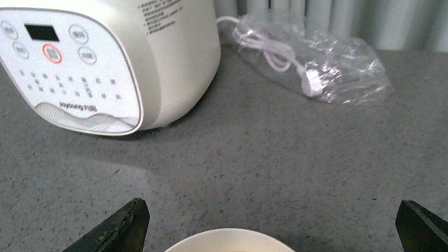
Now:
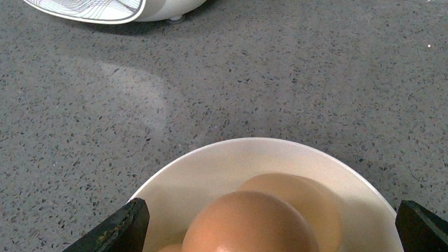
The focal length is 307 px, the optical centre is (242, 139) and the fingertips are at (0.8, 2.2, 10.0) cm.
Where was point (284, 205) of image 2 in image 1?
out of view
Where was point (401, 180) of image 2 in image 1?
[337, 250]
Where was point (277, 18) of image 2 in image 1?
[243, 123]
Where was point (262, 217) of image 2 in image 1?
out of view
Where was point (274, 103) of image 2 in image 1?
[242, 194]
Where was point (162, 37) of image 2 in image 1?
[153, 141]
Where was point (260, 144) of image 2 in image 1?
[231, 233]
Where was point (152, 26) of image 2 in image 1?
[145, 132]
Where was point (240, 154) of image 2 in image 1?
[215, 241]
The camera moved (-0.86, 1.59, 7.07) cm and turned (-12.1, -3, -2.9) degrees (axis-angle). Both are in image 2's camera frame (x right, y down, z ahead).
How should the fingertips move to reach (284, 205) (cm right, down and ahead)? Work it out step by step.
Same point in image 1: out of view, so can't triangulate
Estimated depth ≈ 8.6 cm
Right of the camera = (x − centre x) × depth / focal length = (284 − 242) × 8.6 / 307 = 1.2 cm
Down from the camera = (y − centre y) × depth / focal length = (205 − 139) × 8.6 / 307 = 1.8 cm
From the fingertips = (right, down, depth) − fingertips = (1.2, 1.8, 8.6) − (0.8, 2.2, 10.0) = (0.4, -0.4, -1.4) cm
Is that point where the fingertips would close? maybe
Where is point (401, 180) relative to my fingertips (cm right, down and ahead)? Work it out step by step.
Same point in image 1: (337, 250)
Lens distortion: small
With the camera's turn undone = (337, 250) rotated by (12.1, 3, 2.9) degrees = (345, 187)
Shift in x = 345 − 401 = -56 px
Pixels from centre = 345 − 242 = 103 px
Depth = (focal length × move right − pixels from centre × move ahead) / shift = (307 × (-0.86) − 103 × 7.07) / (-56) = (-264.02 − 728.21) / (-56) = -992.23 / (-56) = 17.7 cm
Right of the camera = (x − centre x) × depth / focal length = (401 − 242) × 17.7 / 307 = 9.2 cm
Down from the camera = (y − centre y) × depth / focal length = (180 − 139) × 17.7 / 307 = 2.4 cm
From the fingertips = (right, down, depth) − fingertips = (9.2, 2.4, 17.7) − (0.8, 2.2, 10.0) = (8.4, 0.2, 7.7) cm
Is that point where the fingertips would close? no
